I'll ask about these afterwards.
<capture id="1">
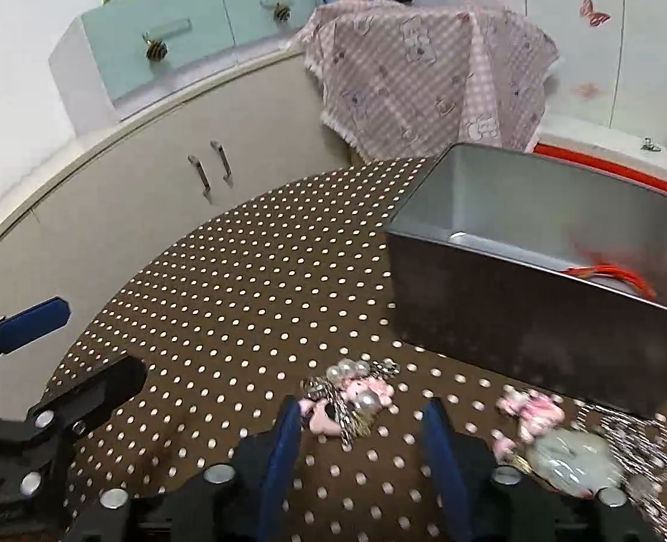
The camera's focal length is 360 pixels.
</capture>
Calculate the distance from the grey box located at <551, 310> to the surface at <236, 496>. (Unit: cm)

11.7 cm

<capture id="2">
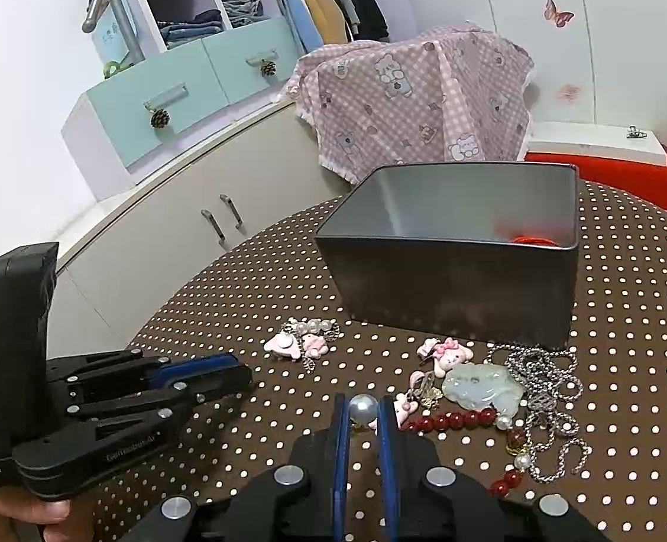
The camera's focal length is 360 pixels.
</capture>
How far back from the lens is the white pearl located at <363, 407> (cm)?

11.9 cm

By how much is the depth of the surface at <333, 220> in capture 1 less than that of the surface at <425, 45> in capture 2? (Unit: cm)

50.6 cm

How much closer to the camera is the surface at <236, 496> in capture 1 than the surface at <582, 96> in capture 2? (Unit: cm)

106.2 cm

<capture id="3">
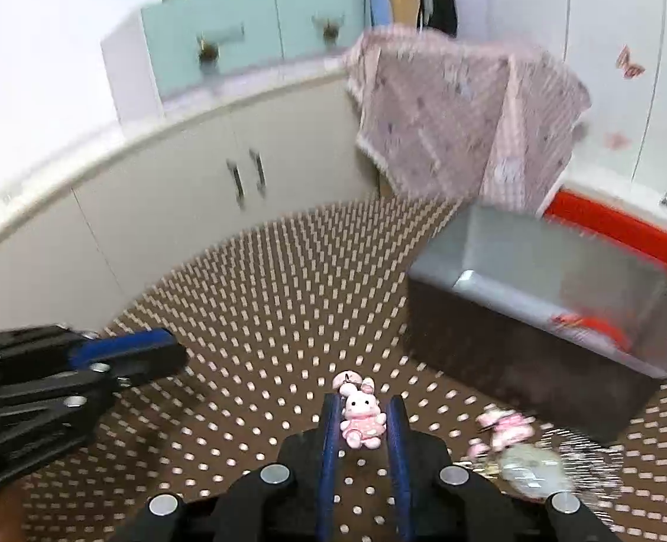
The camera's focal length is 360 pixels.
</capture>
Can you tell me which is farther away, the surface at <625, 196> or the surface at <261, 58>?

the surface at <625, 196>

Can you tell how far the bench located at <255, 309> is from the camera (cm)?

26.8 cm

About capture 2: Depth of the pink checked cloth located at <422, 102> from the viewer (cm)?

88.2 cm

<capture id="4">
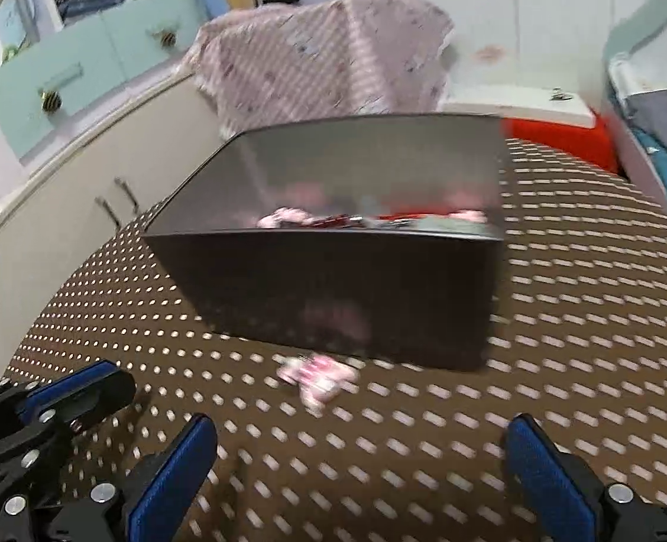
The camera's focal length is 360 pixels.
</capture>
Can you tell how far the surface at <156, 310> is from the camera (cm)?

21.1 cm

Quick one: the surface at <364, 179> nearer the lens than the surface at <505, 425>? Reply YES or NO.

NO

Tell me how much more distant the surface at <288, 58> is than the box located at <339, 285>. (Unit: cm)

71.2 cm

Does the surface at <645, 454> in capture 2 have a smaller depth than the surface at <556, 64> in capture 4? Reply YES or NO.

YES

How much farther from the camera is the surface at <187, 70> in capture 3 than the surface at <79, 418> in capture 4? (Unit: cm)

59.9 cm

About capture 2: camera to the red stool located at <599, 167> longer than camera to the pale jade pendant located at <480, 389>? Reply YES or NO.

YES

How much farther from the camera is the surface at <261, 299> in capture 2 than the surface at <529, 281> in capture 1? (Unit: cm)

18.9 cm

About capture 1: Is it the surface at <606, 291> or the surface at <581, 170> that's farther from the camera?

the surface at <581, 170>

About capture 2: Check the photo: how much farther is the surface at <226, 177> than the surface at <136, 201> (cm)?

17.6 cm

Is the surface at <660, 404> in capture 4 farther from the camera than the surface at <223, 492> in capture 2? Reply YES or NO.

NO

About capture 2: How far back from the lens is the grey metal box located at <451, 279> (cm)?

17.5 cm

